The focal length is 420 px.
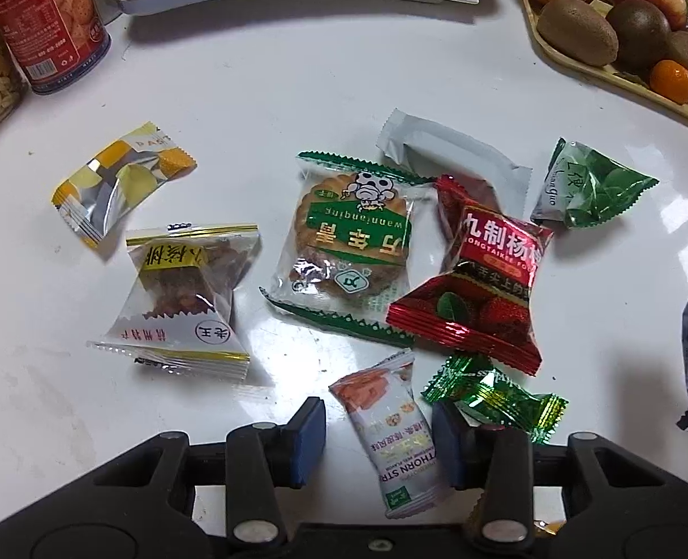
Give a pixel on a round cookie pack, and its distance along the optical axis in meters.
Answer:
(349,239), 0.171 meters

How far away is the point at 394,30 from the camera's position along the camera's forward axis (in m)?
0.262

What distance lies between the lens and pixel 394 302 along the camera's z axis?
16.6cm

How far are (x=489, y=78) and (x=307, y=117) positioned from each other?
0.412 feet

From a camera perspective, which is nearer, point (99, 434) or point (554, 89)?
point (99, 434)

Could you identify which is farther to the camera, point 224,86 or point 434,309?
point 224,86

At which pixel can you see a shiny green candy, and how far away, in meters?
(497, 395), 0.160 meters

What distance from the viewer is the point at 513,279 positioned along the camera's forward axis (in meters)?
0.151

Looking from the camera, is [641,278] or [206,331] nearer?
[206,331]

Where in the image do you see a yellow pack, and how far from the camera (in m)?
[120,189], 0.188 m

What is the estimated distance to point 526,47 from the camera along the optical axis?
26.7 centimetres

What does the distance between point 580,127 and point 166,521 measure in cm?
29.5

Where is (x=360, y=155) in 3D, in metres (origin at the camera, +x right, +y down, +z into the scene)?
(0.008, -0.065, 0.216)

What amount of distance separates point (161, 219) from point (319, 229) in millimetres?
88

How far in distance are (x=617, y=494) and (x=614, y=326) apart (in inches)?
6.19

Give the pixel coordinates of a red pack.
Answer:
(483, 279)

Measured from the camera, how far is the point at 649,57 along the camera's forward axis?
0.239 m

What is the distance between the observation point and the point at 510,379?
17.2 cm

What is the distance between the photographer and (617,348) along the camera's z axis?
0.179m

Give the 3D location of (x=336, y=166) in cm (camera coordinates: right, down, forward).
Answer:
(-0.4, -5.2, 19.0)

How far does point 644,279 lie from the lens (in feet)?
0.639

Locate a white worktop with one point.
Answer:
(490, 82)
